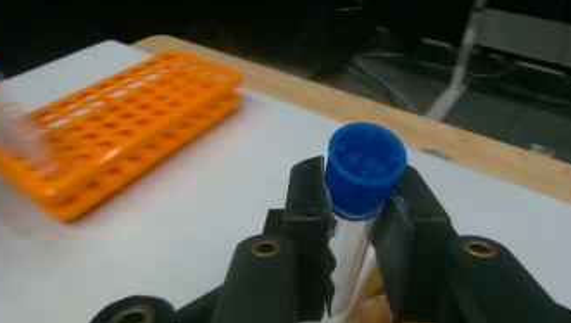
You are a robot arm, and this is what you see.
Question: distance from camera to the spot at (0, 197)?
(A) 20 inches (B) 10 inches (C) 14 inches (D) 29 inches
Answer: C

Question: hey which is further back, the blue cap at (366, 166) or the orange rack at (112, 126)
(A) the orange rack (B) the blue cap
Answer: A

Question: Assess if the spot at (144, 163) is at a larger distance from the camera than the spot at (178, 30).
(A) No (B) Yes
Answer: A

